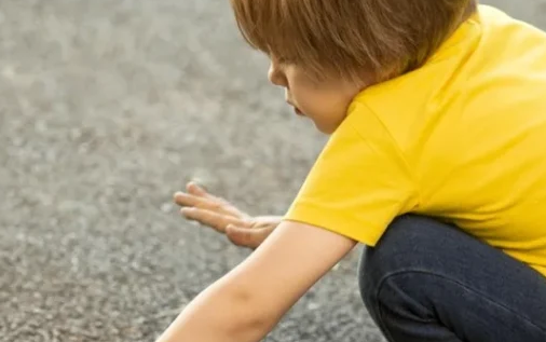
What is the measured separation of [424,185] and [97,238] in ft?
7.01

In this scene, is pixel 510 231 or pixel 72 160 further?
pixel 72 160

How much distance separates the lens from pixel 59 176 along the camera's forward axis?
6662 mm

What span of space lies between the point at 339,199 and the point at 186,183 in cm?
274

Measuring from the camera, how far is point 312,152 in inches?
283

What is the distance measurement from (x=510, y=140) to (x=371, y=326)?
5.46ft

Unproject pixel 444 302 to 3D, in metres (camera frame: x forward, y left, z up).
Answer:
(4.19, -0.24, -0.19)

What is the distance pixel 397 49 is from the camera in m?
4.08

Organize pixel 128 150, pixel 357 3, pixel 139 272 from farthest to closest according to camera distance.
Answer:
pixel 128 150 > pixel 139 272 > pixel 357 3

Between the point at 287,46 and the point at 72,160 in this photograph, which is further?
the point at 72,160

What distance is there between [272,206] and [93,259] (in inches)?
29.0

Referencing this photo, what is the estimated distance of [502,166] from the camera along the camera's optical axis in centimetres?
409

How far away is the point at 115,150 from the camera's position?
6.98 metres

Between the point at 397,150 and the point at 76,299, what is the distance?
169 centimetres

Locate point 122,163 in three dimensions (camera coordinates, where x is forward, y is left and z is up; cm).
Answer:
(687, 35, 2)

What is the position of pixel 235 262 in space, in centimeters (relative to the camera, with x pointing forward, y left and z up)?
(609, 8, -19)

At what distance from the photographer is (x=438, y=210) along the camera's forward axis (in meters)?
4.20

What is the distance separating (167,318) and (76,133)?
5.26 feet

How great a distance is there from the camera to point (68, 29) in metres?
8.30

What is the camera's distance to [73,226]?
6.23 meters

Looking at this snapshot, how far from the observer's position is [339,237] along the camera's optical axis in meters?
4.05

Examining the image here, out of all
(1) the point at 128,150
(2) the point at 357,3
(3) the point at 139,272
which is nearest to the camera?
(2) the point at 357,3

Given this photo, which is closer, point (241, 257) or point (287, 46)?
point (287, 46)
